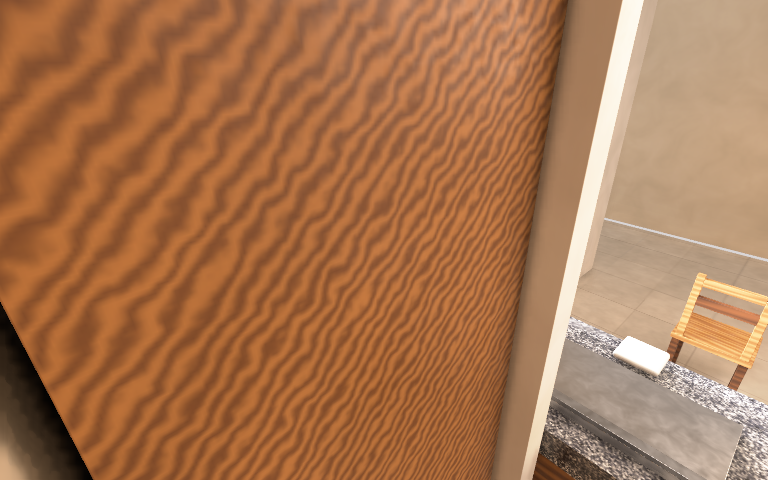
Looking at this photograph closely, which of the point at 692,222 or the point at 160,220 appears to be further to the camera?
the point at 692,222

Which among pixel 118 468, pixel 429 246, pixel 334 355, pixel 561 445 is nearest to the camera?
pixel 118 468

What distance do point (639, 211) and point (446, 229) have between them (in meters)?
5.627

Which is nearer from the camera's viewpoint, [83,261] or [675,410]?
[83,261]

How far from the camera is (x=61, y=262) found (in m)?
0.339

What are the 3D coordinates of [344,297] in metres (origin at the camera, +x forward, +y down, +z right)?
(0.584, 0.088, -0.061)

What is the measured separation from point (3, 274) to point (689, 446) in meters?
1.683

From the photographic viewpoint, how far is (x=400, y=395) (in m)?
0.777

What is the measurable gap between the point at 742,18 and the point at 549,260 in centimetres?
508.6

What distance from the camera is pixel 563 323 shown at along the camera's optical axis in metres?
1.010

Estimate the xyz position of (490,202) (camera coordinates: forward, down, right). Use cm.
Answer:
(77.4, -7.6, 21.7)

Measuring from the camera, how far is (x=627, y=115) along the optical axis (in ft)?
11.448

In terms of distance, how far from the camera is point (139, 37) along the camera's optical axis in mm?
326

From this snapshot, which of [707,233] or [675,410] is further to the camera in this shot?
[707,233]

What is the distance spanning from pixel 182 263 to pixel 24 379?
1.135ft

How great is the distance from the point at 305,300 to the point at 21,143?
0.335 metres

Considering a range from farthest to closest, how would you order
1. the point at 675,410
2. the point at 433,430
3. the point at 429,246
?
the point at 675,410, the point at 433,430, the point at 429,246

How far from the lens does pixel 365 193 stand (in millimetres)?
547

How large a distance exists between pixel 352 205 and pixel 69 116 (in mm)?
316

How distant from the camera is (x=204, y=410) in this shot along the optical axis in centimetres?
48.3

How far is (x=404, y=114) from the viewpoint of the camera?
21.63 inches

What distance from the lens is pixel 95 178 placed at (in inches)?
13.23

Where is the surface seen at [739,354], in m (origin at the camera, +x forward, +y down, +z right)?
(2.273, 0.685, 2.125)
